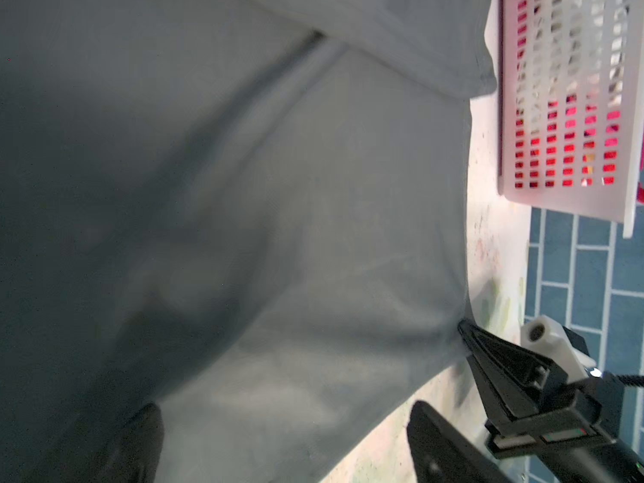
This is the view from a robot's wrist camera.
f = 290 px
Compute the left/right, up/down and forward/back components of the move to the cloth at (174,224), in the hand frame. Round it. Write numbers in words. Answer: Left by four centimetres, then up by five centimetres, then forward by four centimetres
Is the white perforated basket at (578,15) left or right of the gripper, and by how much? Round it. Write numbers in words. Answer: Right by twenty-eight centimetres
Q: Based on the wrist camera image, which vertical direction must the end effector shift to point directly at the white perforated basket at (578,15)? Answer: Up
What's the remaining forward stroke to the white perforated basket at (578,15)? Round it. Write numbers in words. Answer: Twenty-seven centimetres
